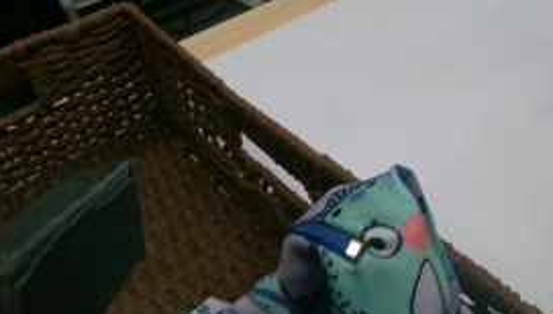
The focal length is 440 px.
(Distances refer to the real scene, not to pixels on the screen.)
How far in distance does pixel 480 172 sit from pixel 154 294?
0.901 ft

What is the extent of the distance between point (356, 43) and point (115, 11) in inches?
11.18

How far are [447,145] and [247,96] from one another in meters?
0.214

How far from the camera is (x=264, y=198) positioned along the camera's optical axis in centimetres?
30.3

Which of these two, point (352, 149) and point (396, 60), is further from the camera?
point (396, 60)

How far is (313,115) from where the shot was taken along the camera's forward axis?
446 millimetres

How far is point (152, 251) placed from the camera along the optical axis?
1.105 feet

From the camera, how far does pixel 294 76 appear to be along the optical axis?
49.8 cm

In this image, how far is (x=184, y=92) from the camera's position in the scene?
34.3 centimetres

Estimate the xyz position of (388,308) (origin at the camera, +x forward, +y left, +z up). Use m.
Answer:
(0.097, -0.025, -0.034)

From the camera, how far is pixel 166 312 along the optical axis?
30.3 centimetres

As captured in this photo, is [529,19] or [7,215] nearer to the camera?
[7,215]

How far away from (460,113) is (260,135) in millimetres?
244

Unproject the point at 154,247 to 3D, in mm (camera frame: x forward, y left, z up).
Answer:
(338, 89, -67)

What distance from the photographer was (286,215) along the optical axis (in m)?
0.285

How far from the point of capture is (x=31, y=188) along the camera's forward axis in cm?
38.9

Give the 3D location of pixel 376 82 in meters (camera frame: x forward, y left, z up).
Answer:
(0.471, -0.109, 0.081)

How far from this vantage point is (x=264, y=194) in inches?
11.71

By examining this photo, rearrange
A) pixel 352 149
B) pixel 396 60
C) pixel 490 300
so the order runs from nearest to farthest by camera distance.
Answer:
pixel 490 300 → pixel 352 149 → pixel 396 60

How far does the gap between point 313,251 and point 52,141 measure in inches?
13.25

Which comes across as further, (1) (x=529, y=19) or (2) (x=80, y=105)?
(1) (x=529, y=19)

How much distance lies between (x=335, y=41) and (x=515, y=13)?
0.237 meters

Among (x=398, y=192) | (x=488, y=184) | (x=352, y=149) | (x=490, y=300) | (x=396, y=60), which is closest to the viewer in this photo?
(x=398, y=192)
